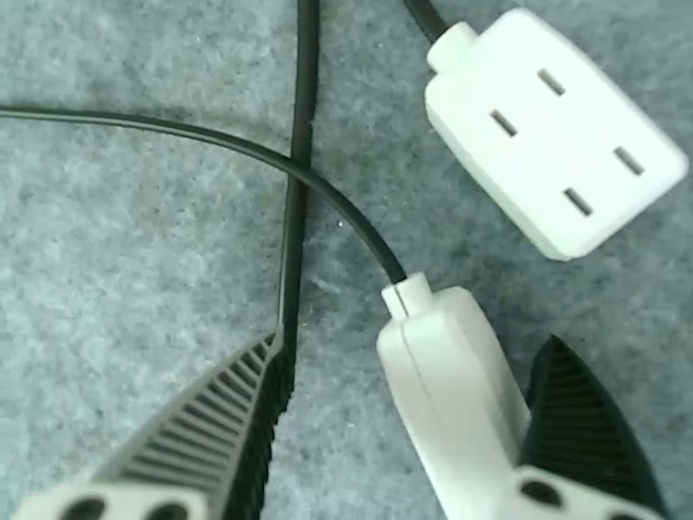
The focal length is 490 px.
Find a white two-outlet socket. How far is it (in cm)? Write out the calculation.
Location: (551, 131)
Edges: (452, 25), (629, 221)
Size in pixels = √((629 − 452)² + (221 − 25)²) = 264 px
True size ≈ 5.6 cm
Depth = focal length × true size / size in pixels = 490 × 5.6 / 264 = 10.4 cm
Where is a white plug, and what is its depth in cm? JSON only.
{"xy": [443, 390], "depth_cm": 10.1}
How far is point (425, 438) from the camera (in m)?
0.10
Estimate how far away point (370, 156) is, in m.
0.13
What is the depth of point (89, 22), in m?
0.13
